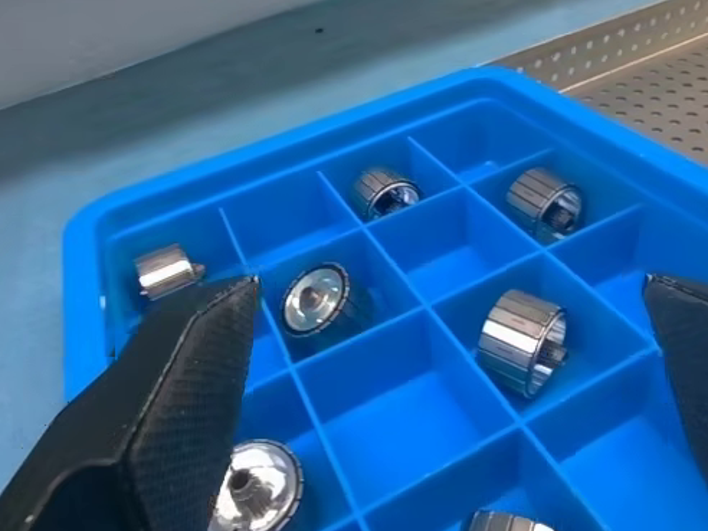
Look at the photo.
The camera depth at the surface at (x=531, y=320) is 19.1 centimeters.
Out of the surface at (x=479, y=187) and the surface at (x=441, y=379), the one further from the camera is the surface at (x=479, y=187).
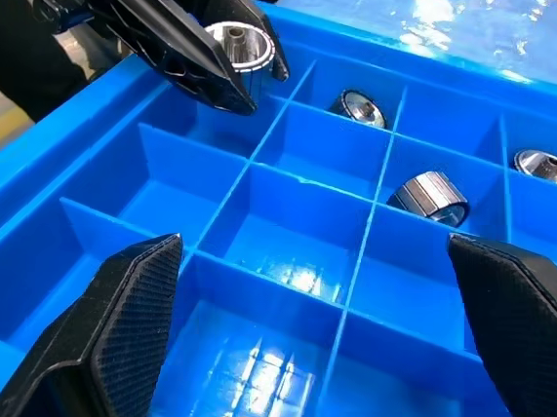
The camera depth at the surface at (x=293, y=176) is 16.1 centimeters.
Out of the surface at (x=275, y=295) and the surface at (x=163, y=102), the one further from the camera is the surface at (x=163, y=102).
